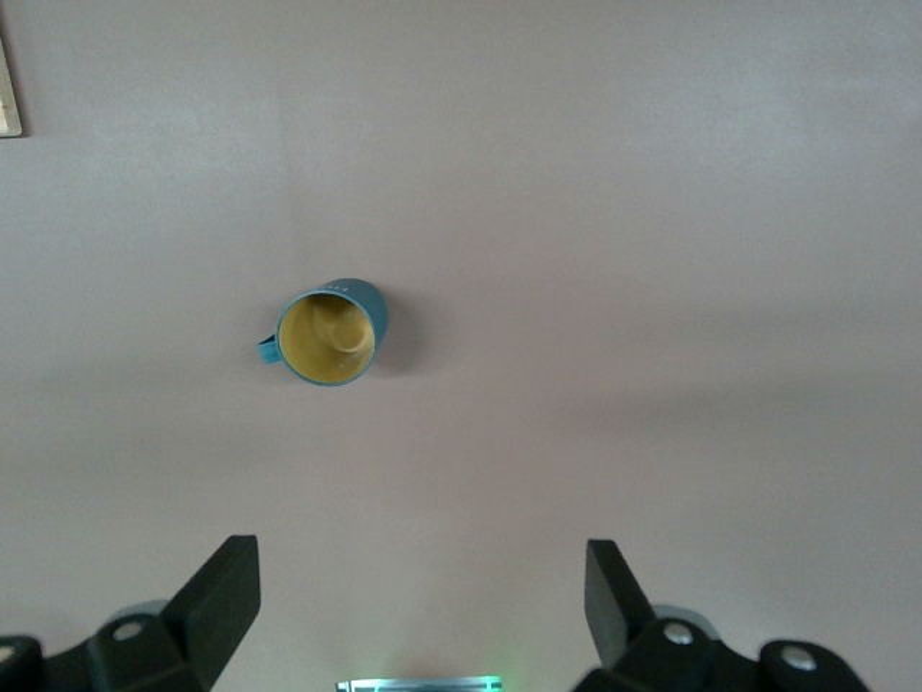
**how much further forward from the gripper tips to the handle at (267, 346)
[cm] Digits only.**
31

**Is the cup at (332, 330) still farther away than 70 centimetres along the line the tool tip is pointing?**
No.

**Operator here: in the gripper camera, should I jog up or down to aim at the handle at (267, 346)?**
up

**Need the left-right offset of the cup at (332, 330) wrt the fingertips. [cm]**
12 left

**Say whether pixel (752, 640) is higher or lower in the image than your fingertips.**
Lower.

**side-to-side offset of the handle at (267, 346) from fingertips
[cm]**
15 left

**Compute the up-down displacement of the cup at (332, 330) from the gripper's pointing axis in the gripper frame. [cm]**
3 up

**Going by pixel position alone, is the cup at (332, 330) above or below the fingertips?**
Above.

